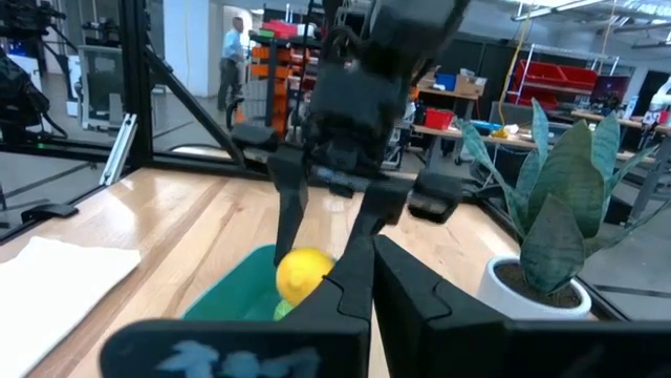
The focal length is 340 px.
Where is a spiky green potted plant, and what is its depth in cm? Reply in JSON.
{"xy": [558, 200], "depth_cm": 21.3}
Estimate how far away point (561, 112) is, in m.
3.573
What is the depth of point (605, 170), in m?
0.259
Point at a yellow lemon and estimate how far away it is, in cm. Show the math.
Position in the image: (306, 264)
Endpoints: (279, 293), (320, 252)
Size in the image = sqrt((320 - 279)^2 + (293 - 252)^2) = 58 px
True size: about 3.7 cm
Depth = focal length * true size / size in the image = 340 * 3.7 / 58 = 21.7 cm
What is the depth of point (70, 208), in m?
0.456
